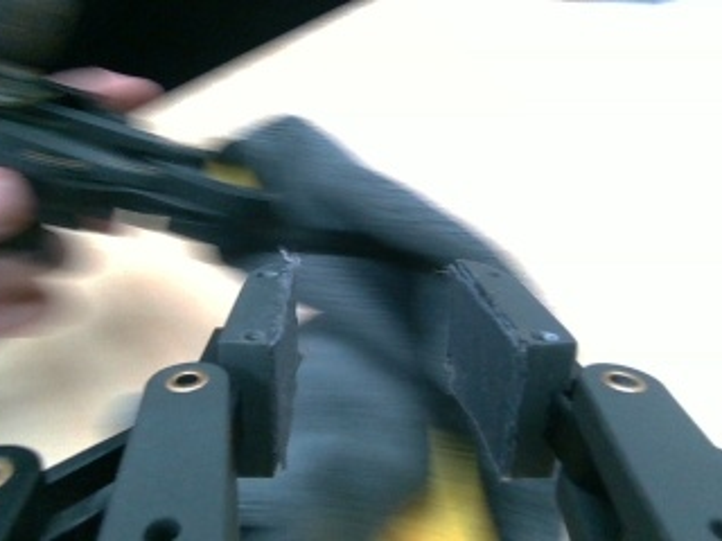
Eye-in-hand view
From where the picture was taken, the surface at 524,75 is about 38.4 centimetres away.
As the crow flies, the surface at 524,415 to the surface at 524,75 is 36.8 centimetres.
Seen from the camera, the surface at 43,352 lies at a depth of 27.5 centimetres.
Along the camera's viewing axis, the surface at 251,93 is 47.0 centimetres out.
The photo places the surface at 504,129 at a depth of 33.8 centimetres.
